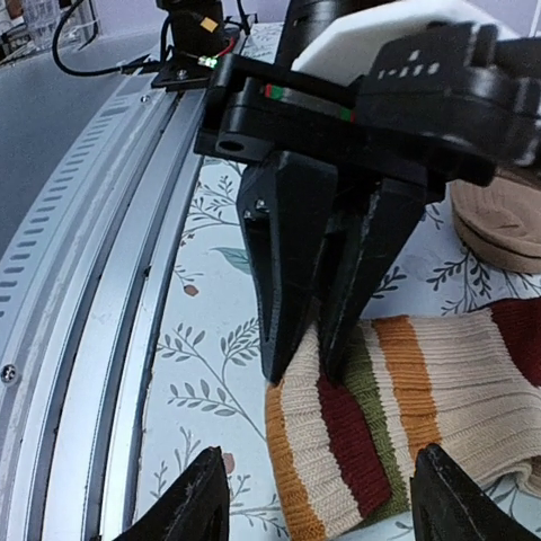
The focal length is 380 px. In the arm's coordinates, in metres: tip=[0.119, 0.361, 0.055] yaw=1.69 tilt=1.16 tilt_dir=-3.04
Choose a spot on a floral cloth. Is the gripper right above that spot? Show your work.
Floral cloth: at (205, 400)
Going straight down, the gripper lands at: (319, 474)
Gap right in the picture ≈ -0.046 m
Gap up in the picture ≈ 0.036 m
Picture right, in the arm's axes = (cos(yaw), sin(yaw)) = (cos(1.69), sin(1.69)) = (-0.119, 0.993)
Picture up, in the arm's axes = (-sin(yaw), cos(yaw)) = (-0.993, -0.119)
Move = gap right × picture right + gap up × picture up = -0.046 × (-0.119, 0.993) + 0.036 × (-0.993, -0.119) = (-0.030, -0.050) m
Goal = tip + move = (0.119, 0.361) + (-0.030, -0.050) = (0.089, 0.311) m
Distance to move = √((-0.030)² + (-0.050)²) = 0.058 m
Lined up (within 0.02 m)? 0.058 ≥ 0.02, so no
